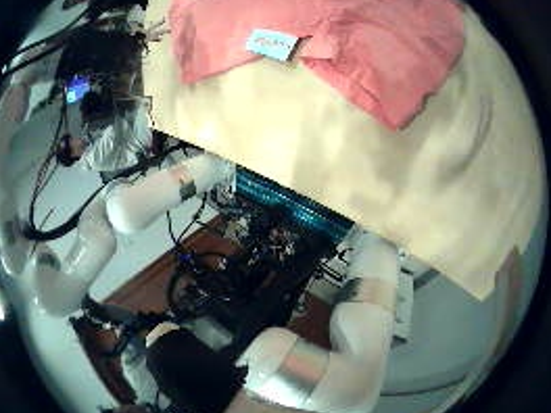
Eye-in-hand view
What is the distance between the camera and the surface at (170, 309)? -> 487 mm.
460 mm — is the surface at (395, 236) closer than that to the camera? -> Yep.
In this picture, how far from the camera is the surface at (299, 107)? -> 214 mm.
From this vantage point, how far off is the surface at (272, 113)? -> 241 mm.
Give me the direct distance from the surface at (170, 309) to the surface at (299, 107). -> 790 mm.
